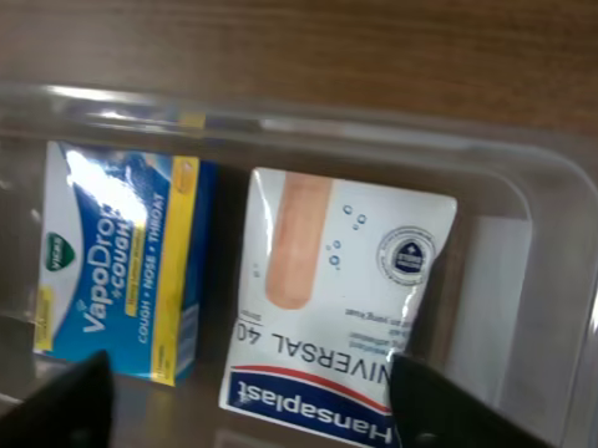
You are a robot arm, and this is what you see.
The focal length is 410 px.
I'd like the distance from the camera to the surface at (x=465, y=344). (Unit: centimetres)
20.3
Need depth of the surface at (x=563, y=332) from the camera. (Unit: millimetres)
198
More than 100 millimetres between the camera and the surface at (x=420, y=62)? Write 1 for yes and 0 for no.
1
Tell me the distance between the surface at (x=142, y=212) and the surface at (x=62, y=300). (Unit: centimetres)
6.3
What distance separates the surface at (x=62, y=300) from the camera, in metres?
0.191
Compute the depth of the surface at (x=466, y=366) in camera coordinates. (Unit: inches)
8.0
